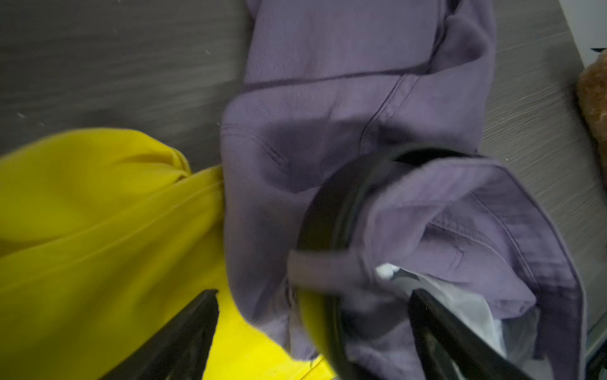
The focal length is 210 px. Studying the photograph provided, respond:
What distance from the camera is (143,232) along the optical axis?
119mm

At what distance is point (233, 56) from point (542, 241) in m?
0.299

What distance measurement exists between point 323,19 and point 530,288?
27.1cm

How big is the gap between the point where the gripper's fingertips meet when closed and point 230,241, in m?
0.059

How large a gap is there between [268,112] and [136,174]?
3.45 inches

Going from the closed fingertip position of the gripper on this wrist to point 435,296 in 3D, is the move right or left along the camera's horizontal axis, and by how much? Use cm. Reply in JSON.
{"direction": "right", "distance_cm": 8.5}

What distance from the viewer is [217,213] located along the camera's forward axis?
0.467 feet

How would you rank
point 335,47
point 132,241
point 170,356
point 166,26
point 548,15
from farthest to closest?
point 548,15
point 166,26
point 335,47
point 132,241
point 170,356

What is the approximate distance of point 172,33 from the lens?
0.185 metres

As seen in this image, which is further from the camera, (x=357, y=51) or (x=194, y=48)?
(x=194, y=48)

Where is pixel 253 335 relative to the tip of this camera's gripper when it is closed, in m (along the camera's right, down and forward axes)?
(-0.041, 0.053, 0.058)

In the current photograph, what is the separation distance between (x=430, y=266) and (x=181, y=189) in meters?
0.169

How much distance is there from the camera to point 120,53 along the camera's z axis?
172 millimetres

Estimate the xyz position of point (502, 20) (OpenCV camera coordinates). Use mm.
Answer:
(290, -228, 318)

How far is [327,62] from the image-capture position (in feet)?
0.522

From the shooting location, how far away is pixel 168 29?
185 mm

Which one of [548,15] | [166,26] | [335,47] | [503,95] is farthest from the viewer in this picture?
[548,15]

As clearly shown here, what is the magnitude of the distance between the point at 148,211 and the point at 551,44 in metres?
0.584

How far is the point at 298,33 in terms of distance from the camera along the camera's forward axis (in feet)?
0.521

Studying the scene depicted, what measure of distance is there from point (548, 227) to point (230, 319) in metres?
0.246

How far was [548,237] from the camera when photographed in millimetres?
165

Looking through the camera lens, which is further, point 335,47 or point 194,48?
point 194,48

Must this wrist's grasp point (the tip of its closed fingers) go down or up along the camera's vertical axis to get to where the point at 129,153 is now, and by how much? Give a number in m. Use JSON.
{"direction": "up", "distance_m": 0.067}

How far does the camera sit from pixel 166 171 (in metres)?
0.133

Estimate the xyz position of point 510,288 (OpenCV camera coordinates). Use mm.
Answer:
(162, 80, 171)

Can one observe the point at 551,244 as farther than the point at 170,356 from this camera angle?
Yes

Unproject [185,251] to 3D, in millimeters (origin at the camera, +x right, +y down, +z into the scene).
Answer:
(-79, 41, 135)
